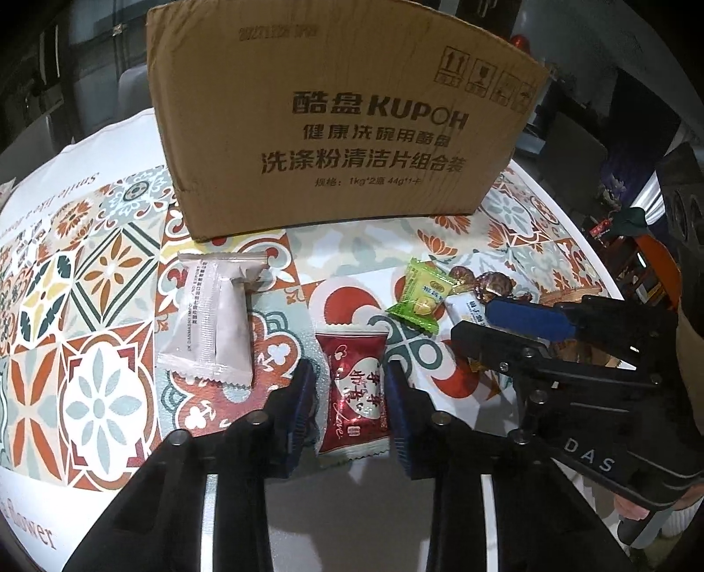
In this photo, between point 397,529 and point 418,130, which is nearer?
point 397,529

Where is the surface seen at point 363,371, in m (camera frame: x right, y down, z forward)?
(0.006, 0.030, 0.111)

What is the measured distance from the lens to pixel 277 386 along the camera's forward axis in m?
0.120

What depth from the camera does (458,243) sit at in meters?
0.193

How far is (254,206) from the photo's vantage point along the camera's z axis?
0.147m

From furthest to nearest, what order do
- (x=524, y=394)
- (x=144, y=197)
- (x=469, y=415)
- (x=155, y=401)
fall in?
(x=144, y=197) > (x=469, y=415) > (x=155, y=401) > (x=524, y=394)

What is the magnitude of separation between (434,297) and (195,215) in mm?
146

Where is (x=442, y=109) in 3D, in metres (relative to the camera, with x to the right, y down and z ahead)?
(0.052, -0.105, 0.117)

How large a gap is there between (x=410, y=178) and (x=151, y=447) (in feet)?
0.708

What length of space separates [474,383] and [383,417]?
62mm

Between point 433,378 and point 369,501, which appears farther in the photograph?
point 433,378

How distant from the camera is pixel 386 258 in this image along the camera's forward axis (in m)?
0.173

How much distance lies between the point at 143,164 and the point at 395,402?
0.328 meters

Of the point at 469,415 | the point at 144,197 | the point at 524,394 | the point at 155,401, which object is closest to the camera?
the point at 524,394

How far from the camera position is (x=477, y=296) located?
0.158 m

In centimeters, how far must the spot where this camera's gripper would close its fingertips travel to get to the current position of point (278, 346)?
3.7

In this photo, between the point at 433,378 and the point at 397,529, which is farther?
the point at 433,378

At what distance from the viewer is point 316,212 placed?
0.549 ft

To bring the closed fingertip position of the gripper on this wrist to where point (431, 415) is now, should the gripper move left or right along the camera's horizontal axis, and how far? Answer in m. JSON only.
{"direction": "right", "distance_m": 0.026}

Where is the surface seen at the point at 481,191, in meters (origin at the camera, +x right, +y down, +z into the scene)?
(0.108, -0.088, 0.189)

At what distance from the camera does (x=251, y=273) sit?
0.131 m

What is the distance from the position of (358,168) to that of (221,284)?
0.099 metres

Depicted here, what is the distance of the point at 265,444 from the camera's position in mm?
63

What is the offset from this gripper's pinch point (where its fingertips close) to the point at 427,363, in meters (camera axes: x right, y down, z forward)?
(0.043, 0.000, 0.007)

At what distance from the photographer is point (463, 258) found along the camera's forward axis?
7.31 inches

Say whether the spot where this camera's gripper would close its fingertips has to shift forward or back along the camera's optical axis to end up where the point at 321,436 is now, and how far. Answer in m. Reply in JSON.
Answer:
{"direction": "back", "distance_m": 0.025}

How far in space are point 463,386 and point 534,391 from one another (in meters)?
0.065
